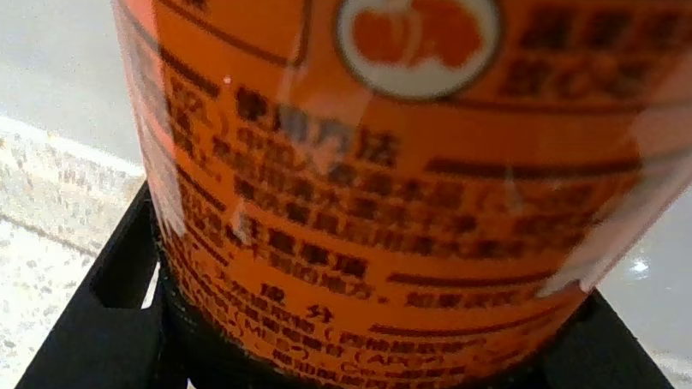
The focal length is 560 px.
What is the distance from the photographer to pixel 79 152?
18.5cm

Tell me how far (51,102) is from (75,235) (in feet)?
0.176

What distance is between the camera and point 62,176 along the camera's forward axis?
183mm

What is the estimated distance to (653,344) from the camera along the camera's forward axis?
0.550 ft

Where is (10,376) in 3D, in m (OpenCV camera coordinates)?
(-0.114, 0.062, 0.176)

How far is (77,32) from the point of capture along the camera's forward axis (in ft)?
0.504

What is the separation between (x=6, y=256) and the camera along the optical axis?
0.669ft

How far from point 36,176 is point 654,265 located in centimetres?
19.2

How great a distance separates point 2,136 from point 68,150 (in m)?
0.028

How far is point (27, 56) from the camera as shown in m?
0.166

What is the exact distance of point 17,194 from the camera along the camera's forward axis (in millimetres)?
197

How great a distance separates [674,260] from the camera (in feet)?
0.487

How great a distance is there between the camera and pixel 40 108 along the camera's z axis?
0.182m

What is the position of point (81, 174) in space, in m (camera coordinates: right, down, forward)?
(-0.092, -0.007, 0.183)

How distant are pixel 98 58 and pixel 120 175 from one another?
0.138 feet

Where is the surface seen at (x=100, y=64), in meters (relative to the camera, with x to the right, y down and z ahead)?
(-0.075, -0.040, 0.160)
